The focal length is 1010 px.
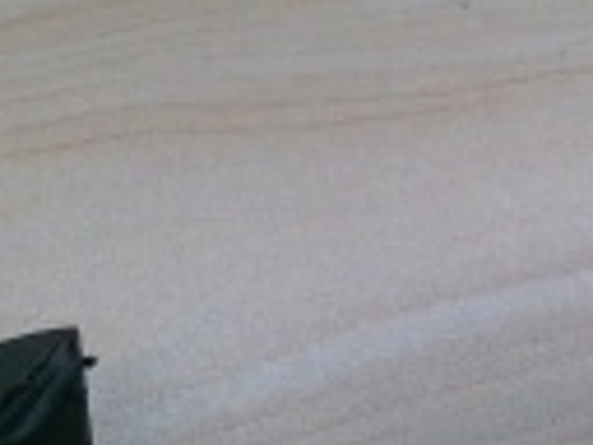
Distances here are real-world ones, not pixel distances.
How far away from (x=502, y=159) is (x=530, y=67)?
0.02 meters

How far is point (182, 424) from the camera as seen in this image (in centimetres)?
10.8

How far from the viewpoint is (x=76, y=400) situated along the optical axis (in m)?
0.09

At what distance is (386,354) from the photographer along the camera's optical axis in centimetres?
11.1

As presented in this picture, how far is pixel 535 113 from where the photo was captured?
129mm

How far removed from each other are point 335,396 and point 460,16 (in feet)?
0.19

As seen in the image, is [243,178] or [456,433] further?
[243,178]

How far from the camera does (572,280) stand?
0.11 m

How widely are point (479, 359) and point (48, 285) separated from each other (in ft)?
0.17

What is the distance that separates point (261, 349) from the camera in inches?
4.44

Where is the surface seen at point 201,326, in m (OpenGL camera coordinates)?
(-0.010, -0.012, -0.115)

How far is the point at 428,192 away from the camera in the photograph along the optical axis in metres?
0.12

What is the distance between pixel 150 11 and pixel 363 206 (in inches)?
1.74

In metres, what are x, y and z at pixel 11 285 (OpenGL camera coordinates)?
(-0.033, -0.008, -0.121)

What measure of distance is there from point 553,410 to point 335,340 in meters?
0.03

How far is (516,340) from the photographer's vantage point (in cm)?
11.0

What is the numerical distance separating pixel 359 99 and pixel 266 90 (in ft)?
0.04

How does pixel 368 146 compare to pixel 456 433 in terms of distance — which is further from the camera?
pixel 368 146

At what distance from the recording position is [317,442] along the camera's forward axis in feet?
0.35

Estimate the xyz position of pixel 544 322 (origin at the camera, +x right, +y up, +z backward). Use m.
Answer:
(0.028, -0.011, -0.111)

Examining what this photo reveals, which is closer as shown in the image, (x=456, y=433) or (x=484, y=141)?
(x=456, y=433)
